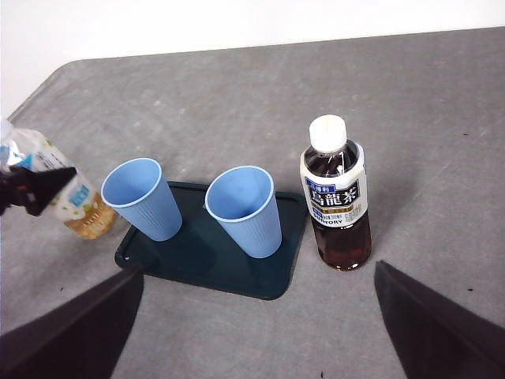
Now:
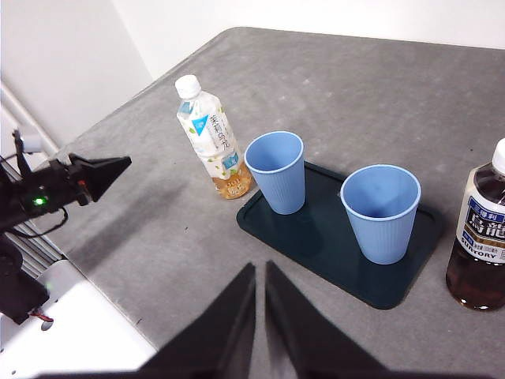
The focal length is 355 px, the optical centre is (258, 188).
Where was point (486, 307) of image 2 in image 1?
[356, 264]
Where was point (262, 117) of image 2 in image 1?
[120, 148]
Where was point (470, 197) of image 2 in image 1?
[305, 178]
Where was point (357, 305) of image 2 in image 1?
[252, 304]
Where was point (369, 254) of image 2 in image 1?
[252, 252]
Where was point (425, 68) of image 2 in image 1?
[261, 69]
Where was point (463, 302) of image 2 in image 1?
[337, 267]
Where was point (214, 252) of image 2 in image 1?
hidden
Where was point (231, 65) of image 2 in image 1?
[74, 102]
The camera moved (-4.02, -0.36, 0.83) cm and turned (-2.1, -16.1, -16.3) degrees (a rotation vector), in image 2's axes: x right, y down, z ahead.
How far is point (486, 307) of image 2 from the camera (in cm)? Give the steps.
Match in image 1: (356, 264)
Lens distortion: small
With the camera's turn undone = (356, 264) rotated by (2.1, 16.1, 16.3) degrees = (445, 301)
Shift in x = 445 - 486 = -41 px
Pixels from centre = 445 - 258 = 187 px
Depth = (focal length · move right - pixels from centre · move ahead) / shift = (355 · (-4.02) - 187 · 0.83) / (-41) = (-1427.1 - 155.21) / (-41) = -1582.31 / (-41) = 38.6 cm
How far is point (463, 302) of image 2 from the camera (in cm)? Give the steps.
Match in image 1: (337, 267)
Lens distortion: small
With the camera's turn undone = (337, 267) rotated by (2.1, 16.1, 16.3) degrees = (422, 296)
Shift in x = 422 - 463 = -41 px
Pixels from centre = 422 - 258 = 164 px
Depth = (focal length · move right - pixels from centre · move ahead) / shift = (355 · (-4.02) - 164 · 0.83) / (-41) = (-1427.1 - 136.12) / (-41) = -1563.22 / (-41) = 38.1 cm
